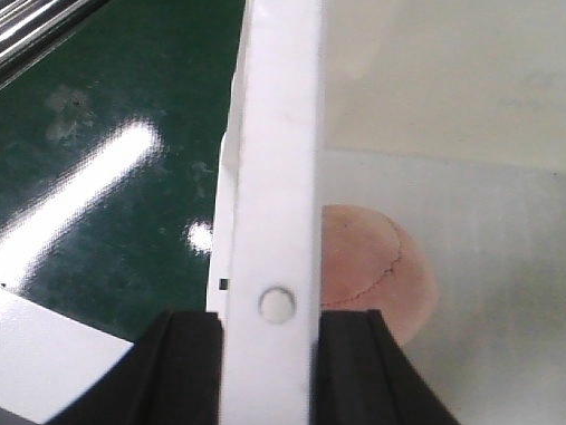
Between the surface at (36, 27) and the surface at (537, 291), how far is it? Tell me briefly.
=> 46.6 centimetres
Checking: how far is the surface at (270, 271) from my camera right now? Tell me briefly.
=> It's roughly 9.6 centimetres from the lens.
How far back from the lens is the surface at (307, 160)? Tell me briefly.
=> Depth: 10.7 centimetres.
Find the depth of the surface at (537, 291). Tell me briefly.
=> Depth: 35.5 centimetres.
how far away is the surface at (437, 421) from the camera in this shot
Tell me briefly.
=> Its depth is about 7.9 centimetres.
